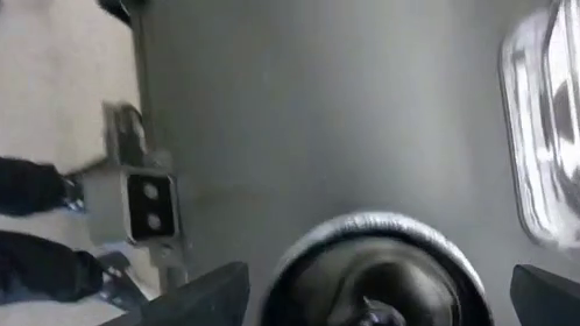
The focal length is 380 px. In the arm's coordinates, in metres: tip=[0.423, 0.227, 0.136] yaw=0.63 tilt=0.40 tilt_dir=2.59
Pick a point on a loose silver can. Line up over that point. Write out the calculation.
Loose silver can: pixel (373, 312)
Spot straight below the gripper: (383, 272)
Error right in the picture ≈ -0.001 m
Error up in the picture ≈ -0.005 m
Picture right, in the arm's axes = (cos(yaw), sin(yaw)) = (cos(0.63), sin(0.63)) = (0.808, 0.589)
Picture up, in the arm's axes = (-sin(yaw), cos(yaw)) = (-0.589, 0.808)
Move = error right * picture right + error up * picture up = -0.001 * (0.808, 0.589) + (-0.005) * (-0.589, 0.808) = (0.002, -0.005) m
New position = tip + move = (0.423, 0.227) + (0.002, -0.005) = (0.425, 0.222) m
Length of the move = sqrt(0.002^2 + (-0.005)^2) = 0.005 m
Lined up to begin with (within 0.02 m)? 0.005 < 0.02, so yes
